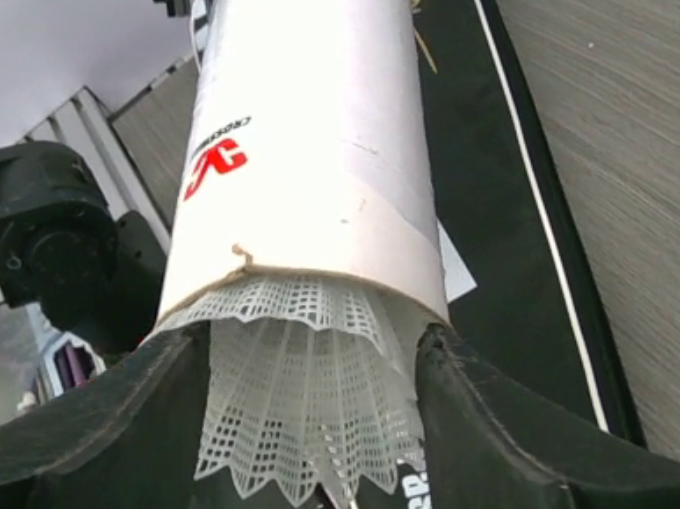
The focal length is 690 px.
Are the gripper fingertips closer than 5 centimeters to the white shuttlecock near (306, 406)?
Yep.
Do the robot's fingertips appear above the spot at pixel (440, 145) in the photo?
Nope.
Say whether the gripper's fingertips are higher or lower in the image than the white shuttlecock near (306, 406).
Higher.
